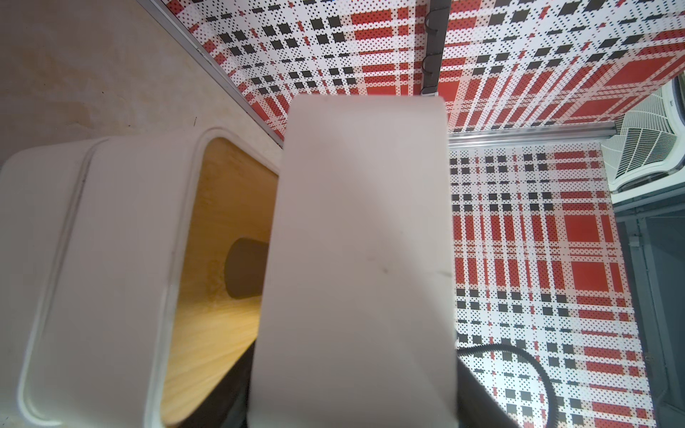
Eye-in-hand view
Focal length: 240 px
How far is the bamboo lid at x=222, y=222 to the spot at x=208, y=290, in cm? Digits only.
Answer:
2.8
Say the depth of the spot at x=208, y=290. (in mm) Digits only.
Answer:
101
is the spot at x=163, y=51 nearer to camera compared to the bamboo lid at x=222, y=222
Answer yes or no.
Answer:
no
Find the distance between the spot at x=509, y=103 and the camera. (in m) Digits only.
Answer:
0.594
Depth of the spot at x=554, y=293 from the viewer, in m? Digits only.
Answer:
0.610
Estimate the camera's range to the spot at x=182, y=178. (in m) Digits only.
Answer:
0.093
